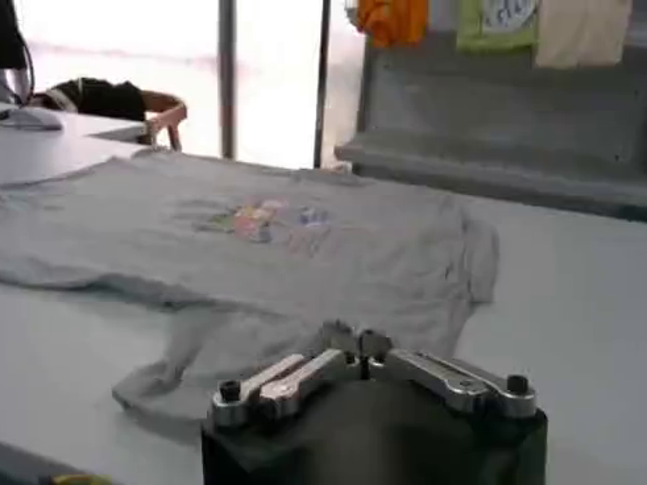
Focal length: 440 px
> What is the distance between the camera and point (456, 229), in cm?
53
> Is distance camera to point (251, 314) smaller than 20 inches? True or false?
true
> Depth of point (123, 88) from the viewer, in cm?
190
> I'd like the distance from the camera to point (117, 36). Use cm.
211
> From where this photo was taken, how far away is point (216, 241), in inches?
18
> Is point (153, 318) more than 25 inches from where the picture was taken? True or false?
false
